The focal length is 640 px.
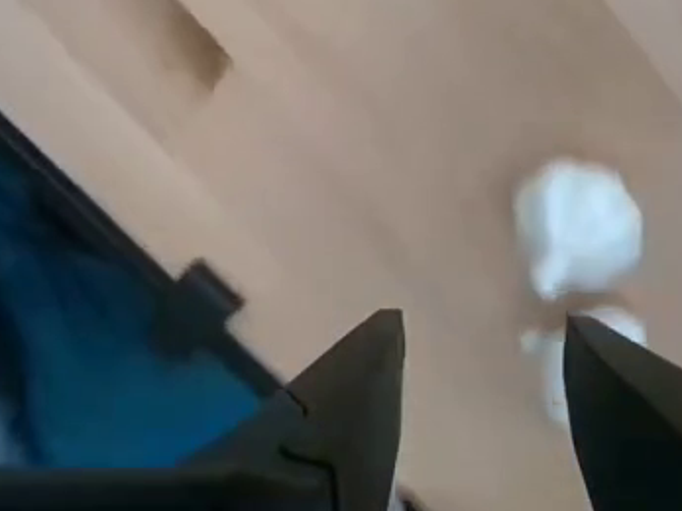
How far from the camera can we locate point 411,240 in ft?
0.678

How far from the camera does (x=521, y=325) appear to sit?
0.205 metres

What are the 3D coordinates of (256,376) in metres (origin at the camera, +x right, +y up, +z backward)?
(-0.033, -0.049, -0.270)

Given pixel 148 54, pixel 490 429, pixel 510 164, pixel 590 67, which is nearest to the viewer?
pixel 590 67

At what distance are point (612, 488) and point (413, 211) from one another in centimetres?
12.7

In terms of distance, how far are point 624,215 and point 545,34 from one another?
5.1cm

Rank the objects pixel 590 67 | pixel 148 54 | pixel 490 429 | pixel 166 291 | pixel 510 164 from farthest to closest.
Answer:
pixel 166 291, pixel 490 429, pixel 148 54, pixel 510 164, pixel 590 67

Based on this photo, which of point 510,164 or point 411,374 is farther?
point 411,374

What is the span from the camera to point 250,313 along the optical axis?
0.253 meters

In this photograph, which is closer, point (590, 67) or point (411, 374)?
point (590, 67)

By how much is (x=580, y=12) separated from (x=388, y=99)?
59 mm

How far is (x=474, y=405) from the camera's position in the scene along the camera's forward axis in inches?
9.13

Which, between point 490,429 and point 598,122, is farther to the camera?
point 490,429

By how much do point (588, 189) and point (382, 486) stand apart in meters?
0.107

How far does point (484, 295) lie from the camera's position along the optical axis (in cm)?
20.6

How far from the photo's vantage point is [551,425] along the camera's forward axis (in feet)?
0.729

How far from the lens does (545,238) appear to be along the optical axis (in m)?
0.164

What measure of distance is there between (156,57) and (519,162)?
0.395ft

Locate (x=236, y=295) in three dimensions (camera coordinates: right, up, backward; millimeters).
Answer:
(-38, -15, -250)

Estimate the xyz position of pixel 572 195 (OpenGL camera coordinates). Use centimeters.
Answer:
(6.1, 1.6, -16.1)

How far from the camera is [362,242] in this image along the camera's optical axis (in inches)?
8.46

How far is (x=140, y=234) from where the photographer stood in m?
0.255
